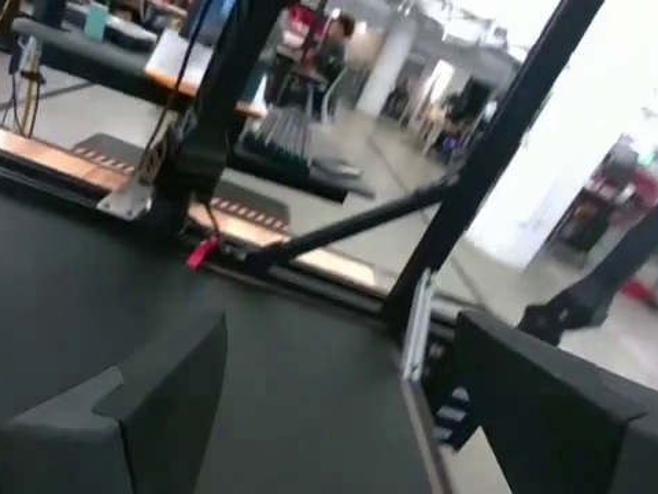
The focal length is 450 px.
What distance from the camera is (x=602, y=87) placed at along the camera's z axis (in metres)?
3.610

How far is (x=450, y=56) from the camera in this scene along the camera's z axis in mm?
4335

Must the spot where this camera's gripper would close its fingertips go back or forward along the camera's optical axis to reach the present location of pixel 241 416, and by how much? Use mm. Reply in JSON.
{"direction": "forward", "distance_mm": 291}

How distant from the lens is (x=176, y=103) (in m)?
0.808

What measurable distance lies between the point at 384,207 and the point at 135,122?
3.340 metres

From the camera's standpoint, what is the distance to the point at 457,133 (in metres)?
4.586

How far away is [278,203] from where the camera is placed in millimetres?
3181

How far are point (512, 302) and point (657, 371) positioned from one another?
1.279 meters

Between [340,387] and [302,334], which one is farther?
[302,334]

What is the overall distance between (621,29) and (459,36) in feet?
4.328

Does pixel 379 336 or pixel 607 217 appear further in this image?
pixel 607 217

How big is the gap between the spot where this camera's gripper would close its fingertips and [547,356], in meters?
0.046

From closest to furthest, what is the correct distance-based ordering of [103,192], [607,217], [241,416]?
[241,416] < [103,192] < [607,217]

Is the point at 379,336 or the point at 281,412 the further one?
the point at 379,336

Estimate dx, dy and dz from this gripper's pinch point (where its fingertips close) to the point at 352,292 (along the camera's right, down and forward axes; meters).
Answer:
(0.032, 0.050, 0.572)

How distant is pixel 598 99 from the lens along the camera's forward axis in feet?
11.945

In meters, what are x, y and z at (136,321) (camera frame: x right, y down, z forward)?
(-0.198, 0.077, 0.443)

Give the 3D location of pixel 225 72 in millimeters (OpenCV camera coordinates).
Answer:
(-117, -196, 494)

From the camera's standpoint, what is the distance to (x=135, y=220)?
1.899 ft

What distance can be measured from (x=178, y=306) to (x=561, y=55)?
520mm

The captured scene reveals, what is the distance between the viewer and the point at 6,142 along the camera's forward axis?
2.082 ft

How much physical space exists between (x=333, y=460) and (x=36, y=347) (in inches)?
11.04

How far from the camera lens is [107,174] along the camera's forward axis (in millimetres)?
680

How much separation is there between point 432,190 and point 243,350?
0.315 m

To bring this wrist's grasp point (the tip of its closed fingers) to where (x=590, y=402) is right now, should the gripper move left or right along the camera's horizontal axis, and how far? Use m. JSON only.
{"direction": "right", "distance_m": 0.034}

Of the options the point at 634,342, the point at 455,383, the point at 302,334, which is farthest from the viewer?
the point at 634,342

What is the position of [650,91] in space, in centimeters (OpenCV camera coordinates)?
(252.0, -122.2, 362.3)
